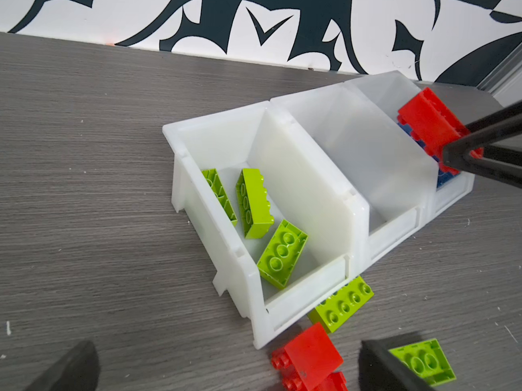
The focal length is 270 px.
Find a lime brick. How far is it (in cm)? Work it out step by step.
Pixel: (277, 261)
Edge pixels: (267, 245), (296, 262)
Size in the image = sqrt((296 - 267)^2 + (262 - 245)^2) = 34 px
True size ≈ 3.2 cm
Distance from the camera = focal length * true size / size in the image = 270 * 3.2 / 34 = 25.4 cm
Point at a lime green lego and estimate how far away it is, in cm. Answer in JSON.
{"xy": [422, 356], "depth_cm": 24.5}
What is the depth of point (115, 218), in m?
0.266
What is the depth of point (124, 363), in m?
0.206
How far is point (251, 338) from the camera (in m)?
0.234
